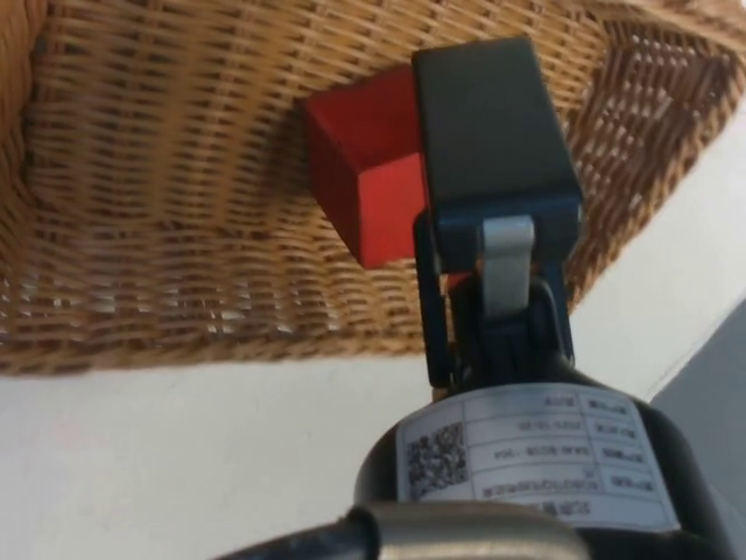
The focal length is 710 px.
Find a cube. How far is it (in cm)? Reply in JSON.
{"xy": [356, 158], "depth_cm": 23.9}
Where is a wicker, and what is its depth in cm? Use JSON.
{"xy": [152, 176], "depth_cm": 26.0}
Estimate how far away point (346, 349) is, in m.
0.313
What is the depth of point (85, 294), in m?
0.260
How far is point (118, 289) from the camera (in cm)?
26.7
